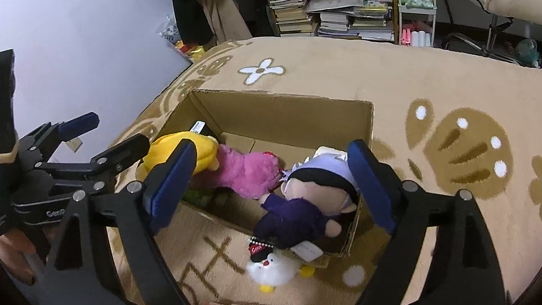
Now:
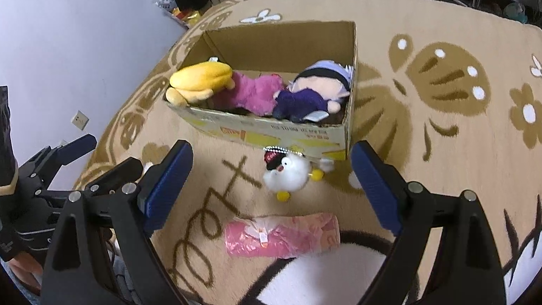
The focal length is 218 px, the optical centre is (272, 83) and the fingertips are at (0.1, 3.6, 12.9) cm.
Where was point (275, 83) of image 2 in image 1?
[268, 165]
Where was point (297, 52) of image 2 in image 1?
[299, 127]
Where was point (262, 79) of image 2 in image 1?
[252, 158]
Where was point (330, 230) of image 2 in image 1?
out of view
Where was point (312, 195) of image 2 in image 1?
[300, 289]
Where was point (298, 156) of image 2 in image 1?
[286, 253]
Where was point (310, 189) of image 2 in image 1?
[298, 284]
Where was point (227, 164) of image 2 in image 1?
[209, 242]
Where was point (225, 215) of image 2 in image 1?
[202, 293]
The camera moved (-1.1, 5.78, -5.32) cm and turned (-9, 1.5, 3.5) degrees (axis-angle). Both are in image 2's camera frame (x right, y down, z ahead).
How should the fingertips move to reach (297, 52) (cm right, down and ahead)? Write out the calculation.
Same point in image 1: (299, 127)
Lens distortion: small
With the camera's turn undone = (299, 127) rotated by (9, -1.5, -3.5) degrees = (294, 91)
Parallax in y = 91 - 52 = 39 px
Pixels from centre = 91 - 83 = 8 px
Depth = (focal length * move down - pixels from centre * move ahead) / parallax = (218 * 5.78 - 8 * (-5.32)) / 39 = (1260.04 - (-42.56)) / 39 = 1302.6 / 39 = 33.4 cm
Right of the camera: about 4.0 cm
Down from the camera: about -4.8 cm
Offset = (right, down, depth) - fingertips = (4.0, -4.8, 33.4) - (0.1, 3.6, 12.9) = (3.9, -8.4, 20.5) cm
Between the fingers? no
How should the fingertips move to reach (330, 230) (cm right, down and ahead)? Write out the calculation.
Same point in image 1: out of view, so can't triangulate
Estimated depth: about 19.3 cm
Right of the camera: about 6.5 cm
Down from the camera: about 16.2 cm
Offset = (right, down, depth) - fingertips = (6.5, 16.2, 19.3) - (0.1, 3.6, 12.9) = (6.4, 12.6, 6.4) cm
Between the fingers? no
